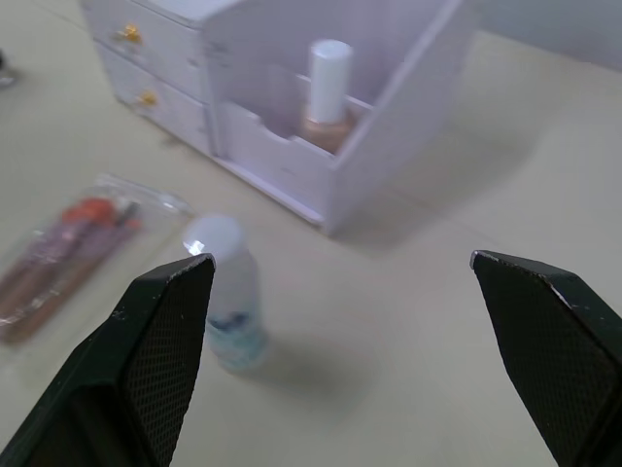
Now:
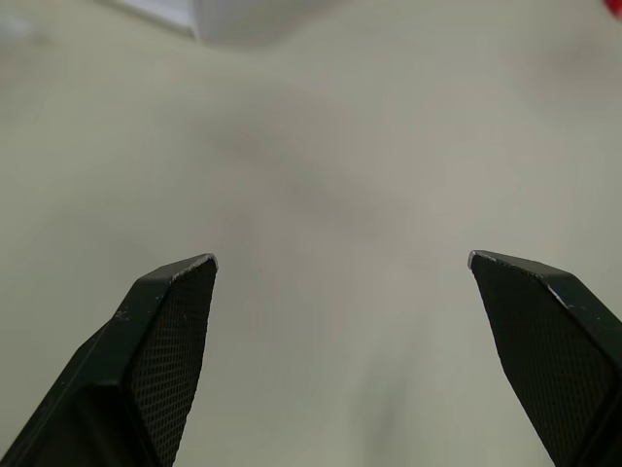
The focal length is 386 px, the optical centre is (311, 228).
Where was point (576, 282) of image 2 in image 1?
on the gripper
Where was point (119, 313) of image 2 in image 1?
on the gripper
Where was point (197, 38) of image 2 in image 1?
[322, 227]
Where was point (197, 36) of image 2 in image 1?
[325, 229]
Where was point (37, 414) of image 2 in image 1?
on the gripper
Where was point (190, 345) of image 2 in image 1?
on the gripper
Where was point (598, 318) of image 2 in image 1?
on the gripper
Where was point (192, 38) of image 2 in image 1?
[317, 226]
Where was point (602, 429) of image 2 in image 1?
on the gripper
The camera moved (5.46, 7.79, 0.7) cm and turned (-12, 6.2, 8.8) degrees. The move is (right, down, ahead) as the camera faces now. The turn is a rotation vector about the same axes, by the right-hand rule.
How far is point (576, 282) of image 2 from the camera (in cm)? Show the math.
Match in image 1: it moves with the camera, so can't triangulate
Depth by eye ≈ 7.1 cm
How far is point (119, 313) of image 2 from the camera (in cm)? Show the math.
Match in image 1: it moves with the camera, so can't triangulate
Depth by eye ≈ 6.5 cm
